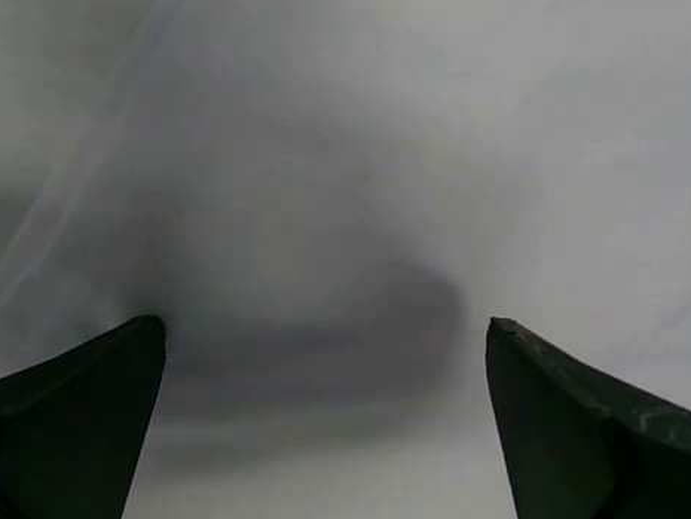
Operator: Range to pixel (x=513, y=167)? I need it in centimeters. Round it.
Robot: 15
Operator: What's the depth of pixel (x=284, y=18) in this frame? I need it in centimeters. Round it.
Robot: 12
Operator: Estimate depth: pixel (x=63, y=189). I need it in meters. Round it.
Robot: 0.13
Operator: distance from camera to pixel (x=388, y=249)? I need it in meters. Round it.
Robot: 0.15
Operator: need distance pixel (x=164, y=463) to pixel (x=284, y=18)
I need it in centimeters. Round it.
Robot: 13
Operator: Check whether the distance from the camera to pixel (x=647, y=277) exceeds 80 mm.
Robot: yes
